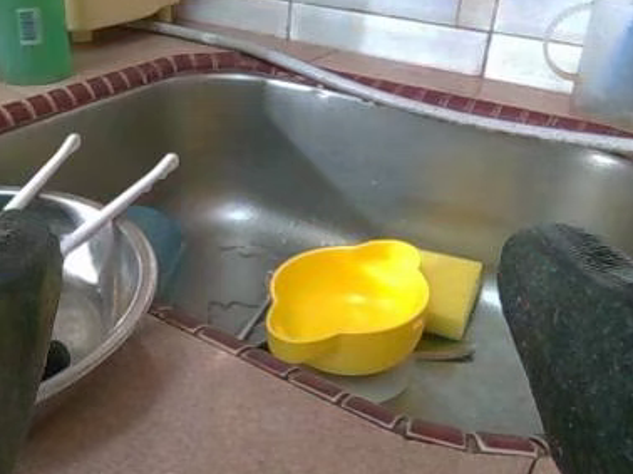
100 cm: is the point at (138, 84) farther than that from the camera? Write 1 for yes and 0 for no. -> 0
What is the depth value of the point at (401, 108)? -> 52.4 cm, roughly.
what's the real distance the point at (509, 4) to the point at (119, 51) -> Straight line: 33.4 cm.
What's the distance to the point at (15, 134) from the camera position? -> Roughly 44.6 cm.
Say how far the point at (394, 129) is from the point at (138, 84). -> Roughly 21.3 cm.
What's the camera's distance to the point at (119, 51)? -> Around 58.7 cm.
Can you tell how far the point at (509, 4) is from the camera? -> The depth is 55.1 cm.
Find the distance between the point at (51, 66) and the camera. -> The depth is 49.1 cm.
